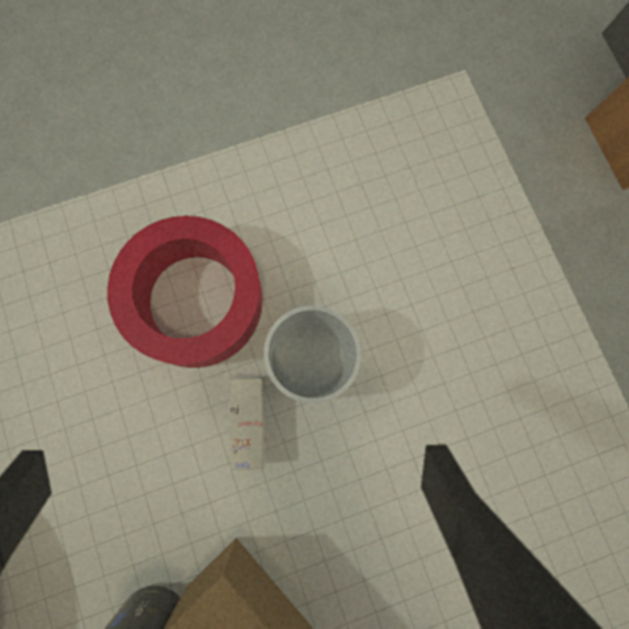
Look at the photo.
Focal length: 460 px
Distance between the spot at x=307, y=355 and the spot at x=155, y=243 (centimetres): 15cm
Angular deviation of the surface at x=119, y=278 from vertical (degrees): 90 deg
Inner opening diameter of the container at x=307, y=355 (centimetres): 6cm
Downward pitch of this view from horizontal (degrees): 79 deg
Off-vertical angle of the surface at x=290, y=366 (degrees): 90 deg
